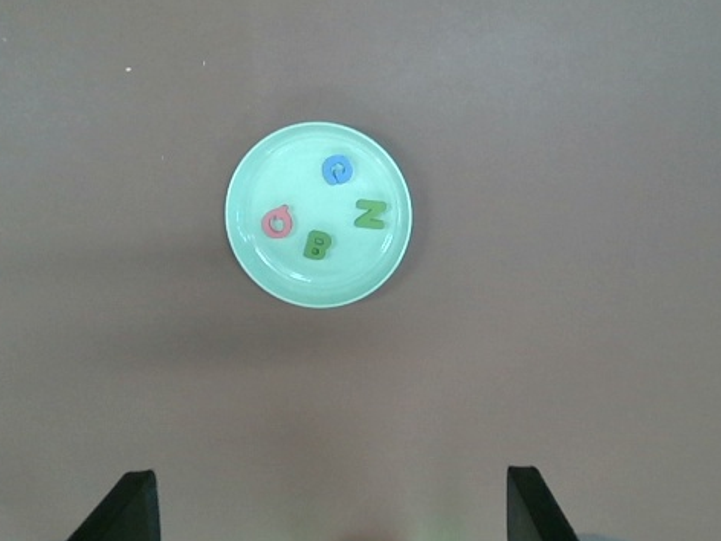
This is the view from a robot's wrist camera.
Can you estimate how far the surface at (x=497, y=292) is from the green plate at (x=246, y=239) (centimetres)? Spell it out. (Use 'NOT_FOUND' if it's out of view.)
twenty-eight centimetres

